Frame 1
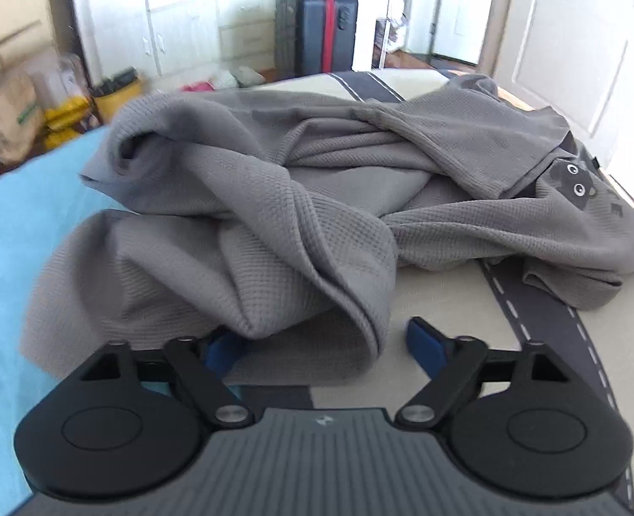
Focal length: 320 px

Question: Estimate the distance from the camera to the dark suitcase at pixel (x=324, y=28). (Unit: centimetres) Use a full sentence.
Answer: The z-distance from the camera to the dark suitcase at pixel (x=324, y=28) is 78 cm.

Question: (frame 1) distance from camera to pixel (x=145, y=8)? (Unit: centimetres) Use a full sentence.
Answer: The distance from the camera to pixel (x=145, y=8) is 99 cm.

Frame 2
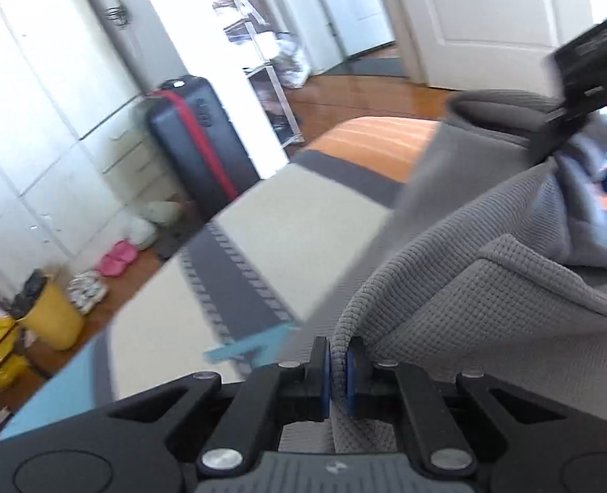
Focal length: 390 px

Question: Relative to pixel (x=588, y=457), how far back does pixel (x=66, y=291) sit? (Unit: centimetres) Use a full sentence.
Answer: Pixel (x=66, y=291) is farther from the camera than pixel (x=588, y=457) by 139 cm.

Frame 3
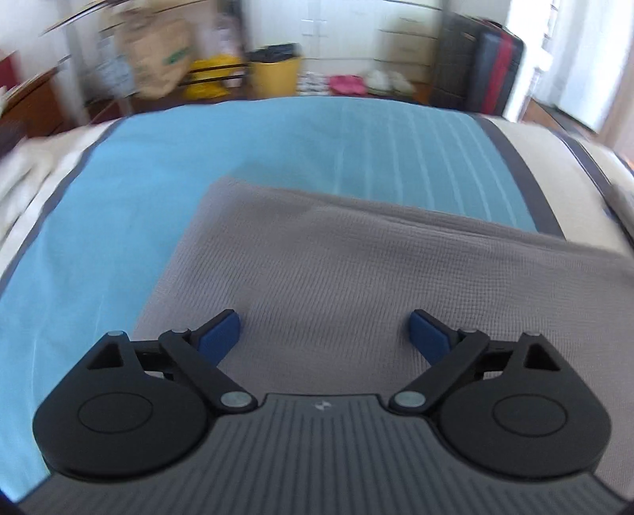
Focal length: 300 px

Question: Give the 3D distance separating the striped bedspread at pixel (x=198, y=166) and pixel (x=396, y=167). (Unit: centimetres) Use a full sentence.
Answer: distance from the striped bedspread at pixel (x=198, y=166) to pixel (x=396, y=167) is roughly 17 cm

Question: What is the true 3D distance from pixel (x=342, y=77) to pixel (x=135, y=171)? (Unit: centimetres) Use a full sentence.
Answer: Taking depth into account, pixel (x=342, y=77) and pixel (x=135, y=171) are 142 cm apart.

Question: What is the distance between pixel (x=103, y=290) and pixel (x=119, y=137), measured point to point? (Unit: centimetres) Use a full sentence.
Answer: The distance separating pixel (x=103, y=290) and pixel (x=119, y=137) is roughly 24 cm.

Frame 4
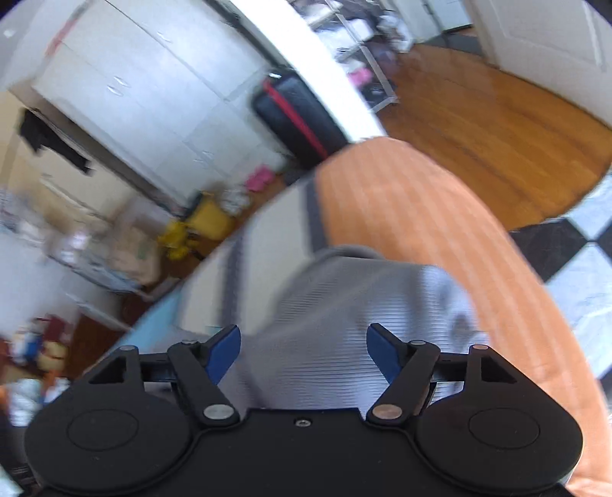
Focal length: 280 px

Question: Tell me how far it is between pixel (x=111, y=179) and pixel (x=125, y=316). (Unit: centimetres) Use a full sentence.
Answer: The real-world distance between pixel (x=111, y=179) and pixel (x=125, y=316) is approximately 101 cm.

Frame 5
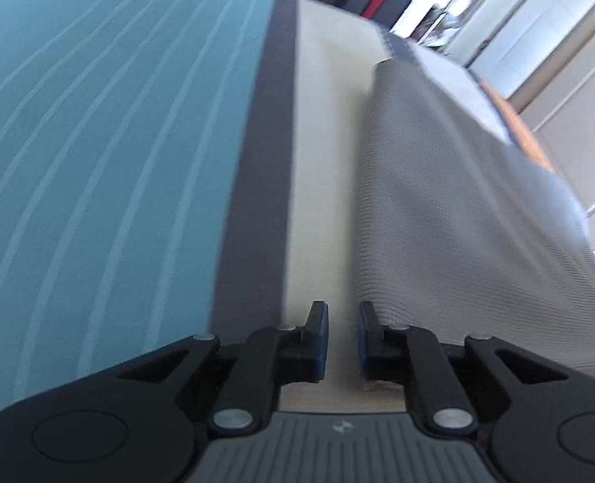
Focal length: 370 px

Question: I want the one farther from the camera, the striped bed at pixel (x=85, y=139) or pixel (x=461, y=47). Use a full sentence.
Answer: Between pixel (x=461, y=47) and the striped bed at pixel (x=85, y=139), the one that lies farther from the camera is pixel (x=461, y=47).

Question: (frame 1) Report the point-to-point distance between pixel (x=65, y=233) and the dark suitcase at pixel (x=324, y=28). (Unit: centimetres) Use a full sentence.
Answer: The distance from pixel (x=65, y=233) to the dark suitcase at pixel (x=324, y=28) is 91 cm.

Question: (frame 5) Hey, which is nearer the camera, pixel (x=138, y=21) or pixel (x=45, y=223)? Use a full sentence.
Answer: Between pixel (x=45, y=223) and pixel (x=138, y=21), the nearer to the camera turns out to be pixel (x=45, y=223).

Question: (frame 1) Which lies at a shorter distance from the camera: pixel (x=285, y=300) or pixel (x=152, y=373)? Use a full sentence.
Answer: Depth-wise, of pixel (x=285, y=300) and pixel (x=152, y=373), the nearer is pixel (x=152, y=373).

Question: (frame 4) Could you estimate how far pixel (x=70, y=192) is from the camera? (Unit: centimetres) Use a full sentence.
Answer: The range from the camera to pixel (x=70, y=192) is 156 cm.

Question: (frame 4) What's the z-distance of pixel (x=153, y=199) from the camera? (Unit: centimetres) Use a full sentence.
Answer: The camera sees pixel (x=153, y=199) at a depth of 174 cm.

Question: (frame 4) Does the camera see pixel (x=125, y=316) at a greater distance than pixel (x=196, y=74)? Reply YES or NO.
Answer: YES

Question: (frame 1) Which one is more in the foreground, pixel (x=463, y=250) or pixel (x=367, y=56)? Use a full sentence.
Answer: Comparing how far pixel (x=463, y=250) and pixel (x=367, y=56) are from the camera, the nearer is pixel (x=463, y=250).

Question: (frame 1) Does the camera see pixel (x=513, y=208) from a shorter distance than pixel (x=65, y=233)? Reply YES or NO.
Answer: YES

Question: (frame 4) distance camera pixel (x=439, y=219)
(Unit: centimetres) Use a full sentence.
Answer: Pixel (x=439, y=219) sits 28 cm from the camera.

